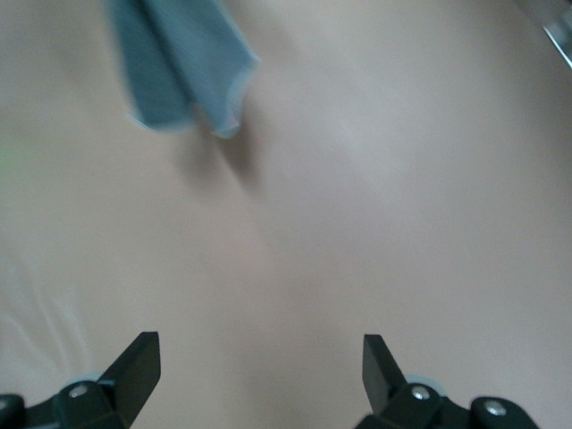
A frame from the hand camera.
<question>Could you check which is nearer to the camera, the surface at column 441, row 189 or the towel @ column 179, row 67?</question>
<answer>towel @ column 179, row 67</answer>
<question>Using depth, how far is the towel @ column 179, row 67 from the surface at column 477, row 46, in centimeters?</question>
<answer>41.6</answer>
<question>does the surface at column 349, row 351 exceed 20 centimetres in distance from the camera
Reply YES or NO.</question>
<answer>YES.</answer>
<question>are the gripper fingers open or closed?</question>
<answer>Open, spread wide apart</answer>
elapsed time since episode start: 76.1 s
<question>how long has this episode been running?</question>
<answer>The episode has been running for 76.1 s.</answer>
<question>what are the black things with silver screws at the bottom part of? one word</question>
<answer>Gripper</answer>
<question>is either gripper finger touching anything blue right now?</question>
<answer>No, neither finger is touching anything blue.</answer>
<question>The surface at column 176, row 35 or the surface at column 477, row 46: which one is nearer the camera?</question>
<answer>surface at column 176, row 35</answer>
